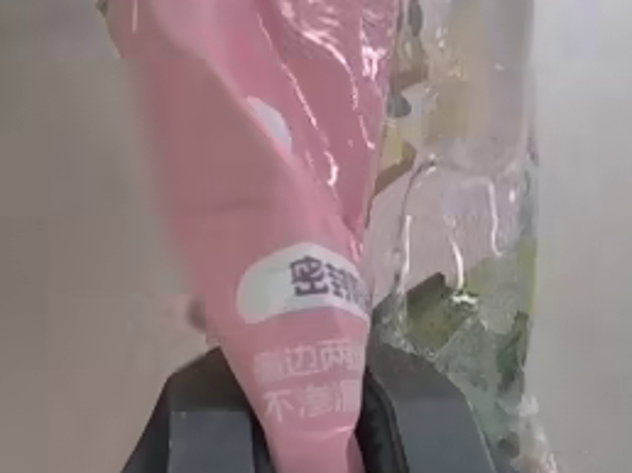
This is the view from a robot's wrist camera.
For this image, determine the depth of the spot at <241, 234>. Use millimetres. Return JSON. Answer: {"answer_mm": 80}
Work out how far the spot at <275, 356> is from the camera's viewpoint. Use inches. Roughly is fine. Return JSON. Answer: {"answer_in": 3}
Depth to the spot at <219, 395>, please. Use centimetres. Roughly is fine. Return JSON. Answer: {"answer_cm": 7}
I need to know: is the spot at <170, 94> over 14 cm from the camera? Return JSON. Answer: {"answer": false}
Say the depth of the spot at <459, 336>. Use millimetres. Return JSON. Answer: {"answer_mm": 110}
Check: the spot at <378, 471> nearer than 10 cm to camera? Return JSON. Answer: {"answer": true}
